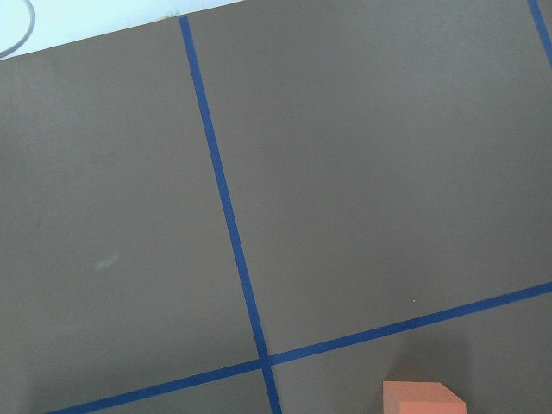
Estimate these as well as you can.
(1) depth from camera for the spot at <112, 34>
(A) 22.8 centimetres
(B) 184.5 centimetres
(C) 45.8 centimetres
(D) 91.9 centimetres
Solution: (C)
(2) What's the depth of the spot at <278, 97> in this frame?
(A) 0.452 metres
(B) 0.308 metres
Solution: (A)
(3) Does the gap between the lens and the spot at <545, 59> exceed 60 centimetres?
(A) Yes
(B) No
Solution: (B)
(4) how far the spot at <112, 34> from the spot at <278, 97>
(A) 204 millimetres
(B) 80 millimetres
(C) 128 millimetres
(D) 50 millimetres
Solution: (A)
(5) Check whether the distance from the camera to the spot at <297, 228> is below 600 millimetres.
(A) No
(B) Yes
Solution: (B)
